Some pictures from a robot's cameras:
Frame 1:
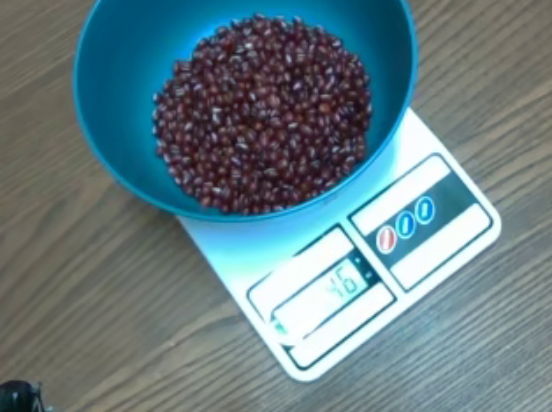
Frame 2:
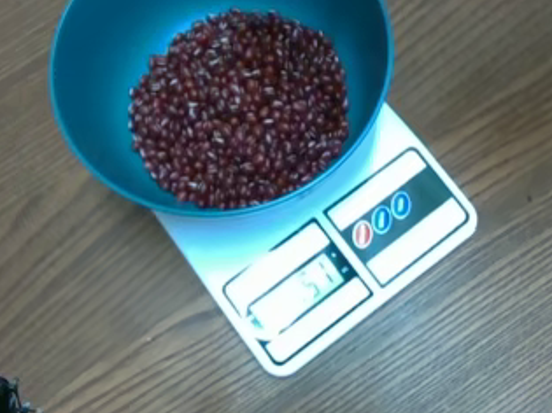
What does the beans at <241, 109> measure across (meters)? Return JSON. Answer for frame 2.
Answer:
{"estimate_m": 0.126}
